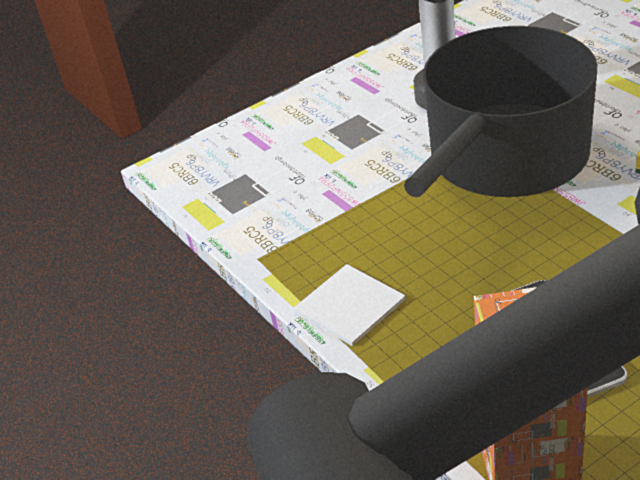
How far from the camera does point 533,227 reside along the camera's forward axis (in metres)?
1.106

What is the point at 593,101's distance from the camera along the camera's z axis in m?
1.132

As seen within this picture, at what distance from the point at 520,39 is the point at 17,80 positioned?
2160mm

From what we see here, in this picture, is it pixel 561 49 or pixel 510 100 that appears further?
pixel 510 100

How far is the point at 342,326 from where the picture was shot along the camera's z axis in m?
1.020

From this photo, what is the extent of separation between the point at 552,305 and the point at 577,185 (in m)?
0.790

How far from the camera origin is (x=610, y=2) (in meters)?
1.465

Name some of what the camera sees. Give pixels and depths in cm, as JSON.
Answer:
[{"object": "tile", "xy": [349, 304], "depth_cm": 104.3}]

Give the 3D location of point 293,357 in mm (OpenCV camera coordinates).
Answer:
(-54, 237, 1994)

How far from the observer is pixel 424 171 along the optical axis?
976 millimetres

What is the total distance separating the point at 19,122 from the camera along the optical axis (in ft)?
9.298

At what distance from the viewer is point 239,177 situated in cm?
125.3

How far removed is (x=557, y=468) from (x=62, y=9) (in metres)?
2.113

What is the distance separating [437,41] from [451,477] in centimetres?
59.6

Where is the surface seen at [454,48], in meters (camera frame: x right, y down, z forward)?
(0.166, -0.237, 1.222)

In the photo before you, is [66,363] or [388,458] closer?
[388,458]

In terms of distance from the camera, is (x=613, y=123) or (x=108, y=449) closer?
(x=613, y=123)

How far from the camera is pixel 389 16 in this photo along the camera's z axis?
3022mm
